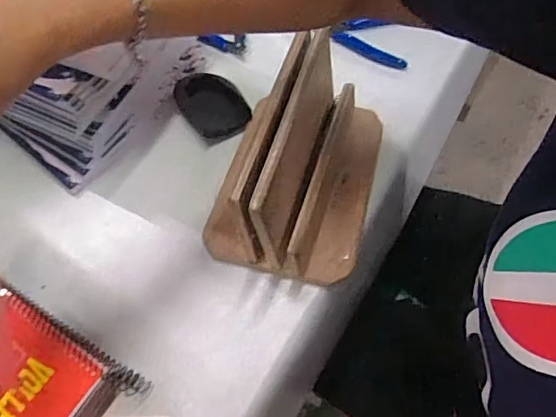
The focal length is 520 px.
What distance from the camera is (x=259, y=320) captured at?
456 millimetres

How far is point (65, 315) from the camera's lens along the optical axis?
479 millimetres

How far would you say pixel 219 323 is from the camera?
457mm

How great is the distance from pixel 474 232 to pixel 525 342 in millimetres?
381

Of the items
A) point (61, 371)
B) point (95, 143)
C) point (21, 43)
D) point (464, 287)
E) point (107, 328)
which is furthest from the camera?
point (464, 287)

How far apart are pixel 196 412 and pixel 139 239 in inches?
6.66

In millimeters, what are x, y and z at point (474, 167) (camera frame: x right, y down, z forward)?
(500, -105, 1319)

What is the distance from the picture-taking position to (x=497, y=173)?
51.46 inches

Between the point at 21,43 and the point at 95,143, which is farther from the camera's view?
the point at 95,143

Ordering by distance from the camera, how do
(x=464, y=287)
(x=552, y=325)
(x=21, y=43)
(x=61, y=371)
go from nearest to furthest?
(x=21, y=43), (x=552, y=325), (x=61, y=371), (x=464, y=287)

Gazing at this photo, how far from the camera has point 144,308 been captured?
1.553ft

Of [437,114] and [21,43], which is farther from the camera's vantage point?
[437,114]

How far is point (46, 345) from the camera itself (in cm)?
42.5

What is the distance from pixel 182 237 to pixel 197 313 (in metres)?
0.08

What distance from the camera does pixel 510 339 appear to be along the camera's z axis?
1.080 feet

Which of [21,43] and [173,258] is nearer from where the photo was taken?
[21,43]

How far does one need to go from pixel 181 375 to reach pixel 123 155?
0.24 meters

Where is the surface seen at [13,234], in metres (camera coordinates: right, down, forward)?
(-0.275, 0.026, 0.546)

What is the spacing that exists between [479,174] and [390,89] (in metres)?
0.85

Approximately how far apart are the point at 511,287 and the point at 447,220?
35.5cm

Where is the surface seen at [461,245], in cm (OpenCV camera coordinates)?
(24.0, 4.8, 68.4)

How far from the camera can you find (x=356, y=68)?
57.5 cm

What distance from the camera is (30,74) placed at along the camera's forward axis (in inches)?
10.68
